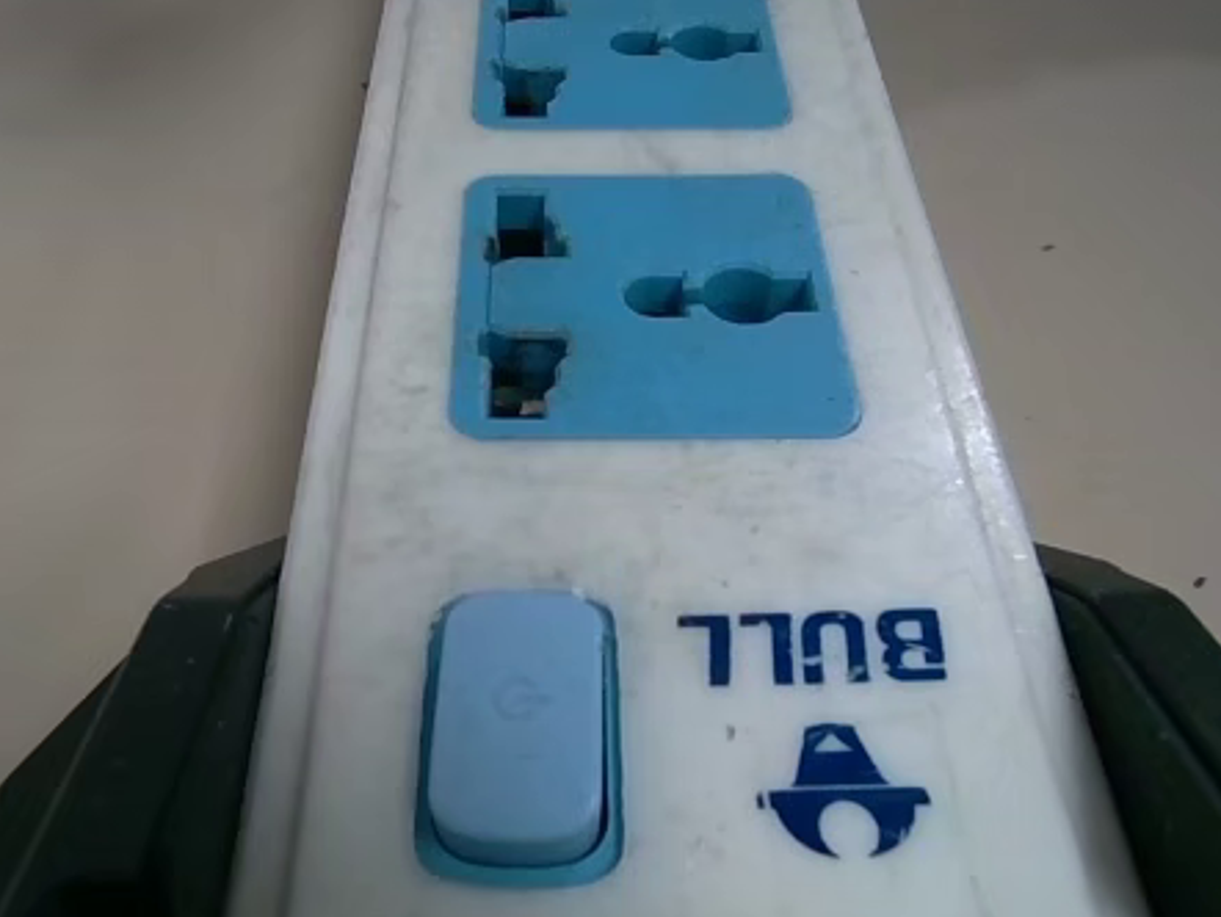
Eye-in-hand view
Need depth of the pale blue button from the camera.
A) 27 centimeters
B) 7 centimeters
C) 55 centimeters
D) 13 centimeters
B
How much jaw opening does the pale blue button require? No need to be exact.
1 centimeter.
Along its longest axis, how long is the pale blue button? No need to be exact.
2 centimeters.
